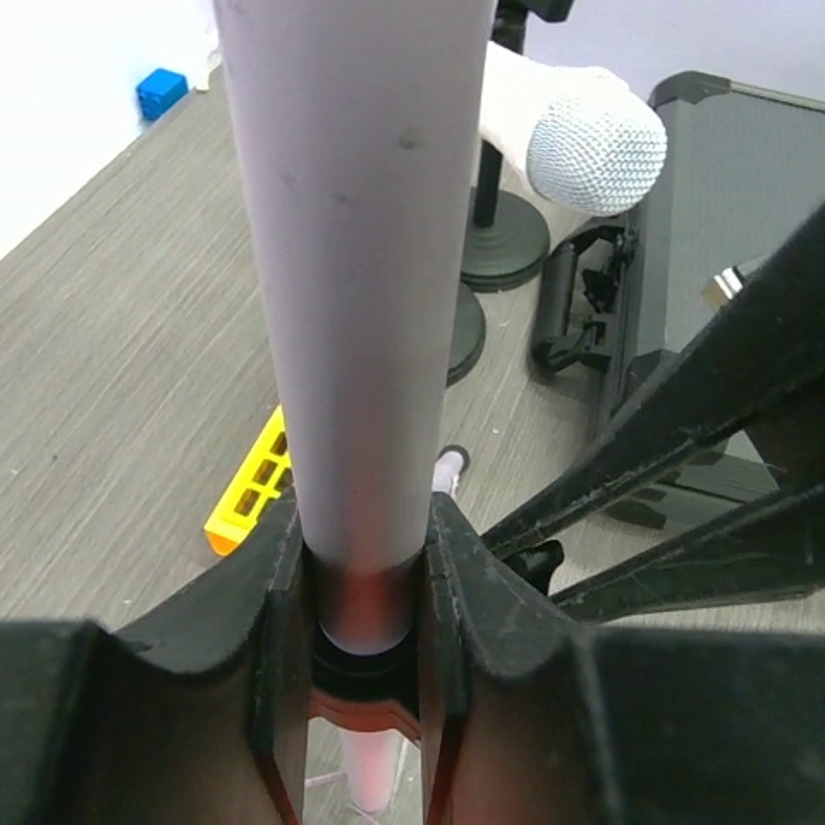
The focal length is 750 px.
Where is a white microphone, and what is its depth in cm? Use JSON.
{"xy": [580, 136], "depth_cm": 25.4}
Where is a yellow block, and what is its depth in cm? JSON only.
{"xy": [265, 473], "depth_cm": 44.4}
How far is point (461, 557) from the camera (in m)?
0.105
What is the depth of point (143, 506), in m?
0.460
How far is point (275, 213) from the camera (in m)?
0.061
